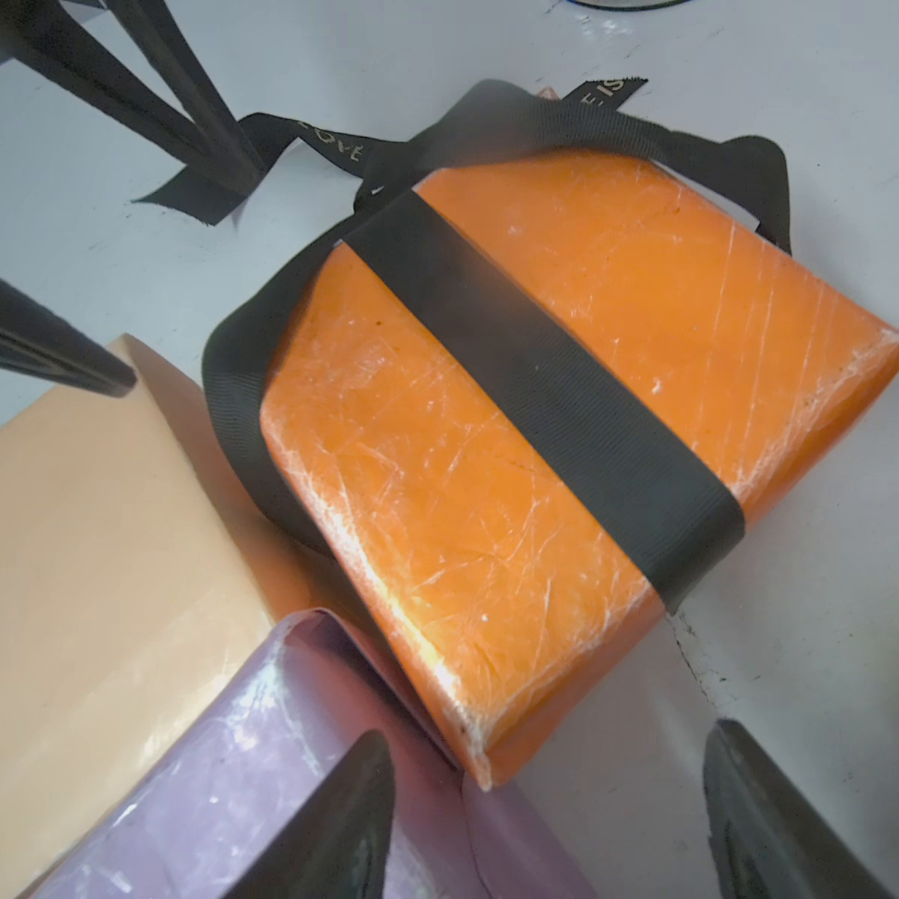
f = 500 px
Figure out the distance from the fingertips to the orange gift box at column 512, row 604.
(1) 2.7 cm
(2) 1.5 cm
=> 1
